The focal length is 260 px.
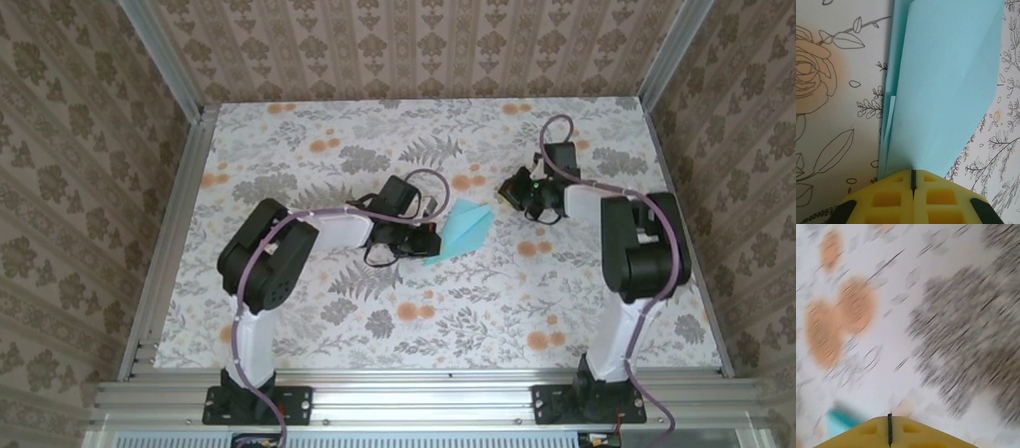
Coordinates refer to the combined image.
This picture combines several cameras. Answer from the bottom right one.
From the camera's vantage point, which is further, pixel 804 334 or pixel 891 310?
pixel 804 334

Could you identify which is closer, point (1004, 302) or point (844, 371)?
point (1004, 302)

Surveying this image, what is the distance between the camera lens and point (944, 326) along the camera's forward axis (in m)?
0.11

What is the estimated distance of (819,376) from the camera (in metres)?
0.18

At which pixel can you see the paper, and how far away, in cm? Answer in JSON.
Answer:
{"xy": [842, 420], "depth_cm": 17.4}

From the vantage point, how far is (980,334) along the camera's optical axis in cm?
10.3

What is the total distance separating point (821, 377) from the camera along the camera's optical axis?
182mm

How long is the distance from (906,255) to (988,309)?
1.75 inches

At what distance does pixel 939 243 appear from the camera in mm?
107

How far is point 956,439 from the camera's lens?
0.243 ft

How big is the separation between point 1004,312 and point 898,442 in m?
0.06

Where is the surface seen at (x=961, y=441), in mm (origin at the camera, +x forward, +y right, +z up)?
(73, 14, -29)

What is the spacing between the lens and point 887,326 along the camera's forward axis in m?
0.13

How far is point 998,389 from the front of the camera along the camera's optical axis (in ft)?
0.33

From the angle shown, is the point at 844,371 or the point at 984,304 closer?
the point at 984,304

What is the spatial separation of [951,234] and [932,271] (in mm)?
16

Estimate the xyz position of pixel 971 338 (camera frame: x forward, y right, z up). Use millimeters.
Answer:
(105, 25, -1)

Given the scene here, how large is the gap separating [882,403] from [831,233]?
0.10m
